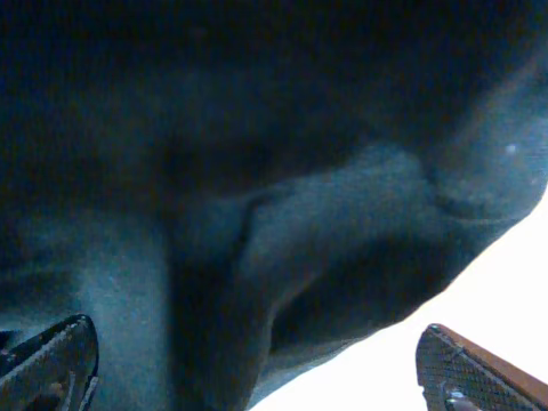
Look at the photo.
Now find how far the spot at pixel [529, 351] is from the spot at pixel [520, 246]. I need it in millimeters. 43mm
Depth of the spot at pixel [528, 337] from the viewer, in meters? 0.154m
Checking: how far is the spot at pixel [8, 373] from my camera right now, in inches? 2.4in
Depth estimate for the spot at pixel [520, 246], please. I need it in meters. 0.155m
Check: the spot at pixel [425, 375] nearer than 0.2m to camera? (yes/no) yes
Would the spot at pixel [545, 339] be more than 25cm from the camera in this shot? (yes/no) no
